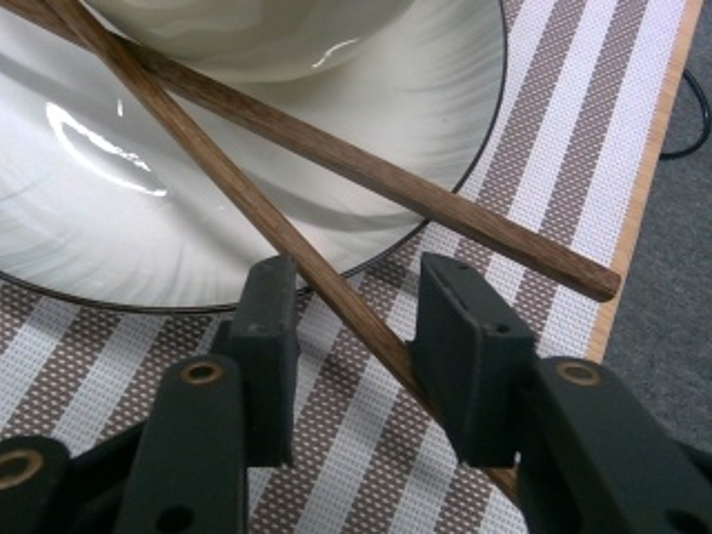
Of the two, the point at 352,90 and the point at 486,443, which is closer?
the point at 486,443

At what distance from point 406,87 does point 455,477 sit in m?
0.119

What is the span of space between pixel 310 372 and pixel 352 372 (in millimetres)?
12

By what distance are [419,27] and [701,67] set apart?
1223mm

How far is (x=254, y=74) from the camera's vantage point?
0.122 m

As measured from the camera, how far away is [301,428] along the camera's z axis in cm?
13.2

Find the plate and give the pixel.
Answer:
(181, 167)

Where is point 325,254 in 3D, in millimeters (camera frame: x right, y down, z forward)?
(-8, -3, 129)

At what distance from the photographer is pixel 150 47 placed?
11.4 centimetres

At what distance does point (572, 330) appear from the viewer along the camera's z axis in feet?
0.506

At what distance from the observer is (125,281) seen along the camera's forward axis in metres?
0.113

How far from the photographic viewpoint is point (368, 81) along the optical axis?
15.9 centimetres

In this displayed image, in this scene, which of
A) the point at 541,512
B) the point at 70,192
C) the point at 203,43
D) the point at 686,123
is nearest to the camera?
the point at 541,512

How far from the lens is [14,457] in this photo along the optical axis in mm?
53

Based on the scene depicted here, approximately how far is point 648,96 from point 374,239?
0.439ft

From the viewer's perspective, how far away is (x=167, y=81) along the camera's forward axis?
109 mm

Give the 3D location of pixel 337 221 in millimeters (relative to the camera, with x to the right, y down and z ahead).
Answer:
(-6, -13, 139)

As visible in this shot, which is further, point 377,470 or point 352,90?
point 352,90
